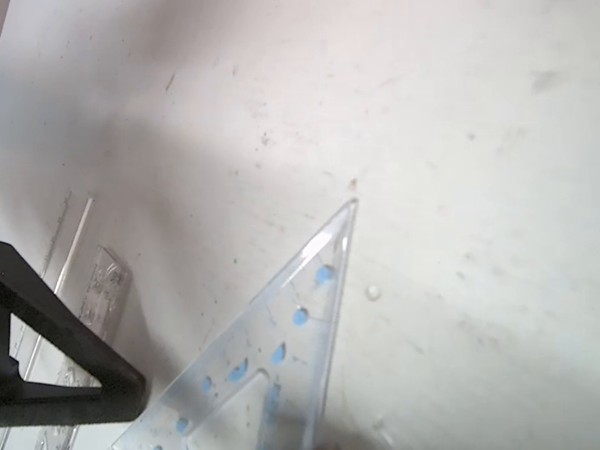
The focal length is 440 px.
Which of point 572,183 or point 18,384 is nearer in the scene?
point 572,183

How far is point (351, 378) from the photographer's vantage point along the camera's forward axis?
0.095 meters

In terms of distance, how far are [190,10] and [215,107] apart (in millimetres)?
49

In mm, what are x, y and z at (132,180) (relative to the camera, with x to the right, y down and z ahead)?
(-67, -16, 168)

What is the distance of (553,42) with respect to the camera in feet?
0.269

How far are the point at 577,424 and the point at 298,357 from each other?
0.054m

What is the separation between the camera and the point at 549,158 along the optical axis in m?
0.078

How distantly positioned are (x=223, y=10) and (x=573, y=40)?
0.350 feet

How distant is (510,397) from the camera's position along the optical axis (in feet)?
0.249

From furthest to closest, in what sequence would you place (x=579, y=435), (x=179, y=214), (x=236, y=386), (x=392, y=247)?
(x=179, y=214)
(x=236, y=386)
(x=392, y=247)
(x=579, y=435)

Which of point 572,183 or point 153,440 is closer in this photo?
point 572,183

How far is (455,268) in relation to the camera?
3.31 inches

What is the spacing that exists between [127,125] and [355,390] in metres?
0.142

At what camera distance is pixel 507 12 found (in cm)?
8.8

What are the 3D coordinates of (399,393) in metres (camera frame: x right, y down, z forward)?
(0.019, 0.030, 0.088)

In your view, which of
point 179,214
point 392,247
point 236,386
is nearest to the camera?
point 392,247

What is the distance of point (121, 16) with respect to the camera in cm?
21.0

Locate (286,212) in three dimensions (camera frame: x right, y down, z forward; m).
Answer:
(-0.004, -0.003, 0.113)

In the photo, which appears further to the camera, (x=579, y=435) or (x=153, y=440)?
(x=153, y=440)

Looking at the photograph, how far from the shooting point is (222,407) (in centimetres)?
11.7

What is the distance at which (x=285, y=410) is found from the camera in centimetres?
10.4

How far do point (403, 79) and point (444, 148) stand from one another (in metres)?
0.018

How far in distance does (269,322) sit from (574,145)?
0.071 m
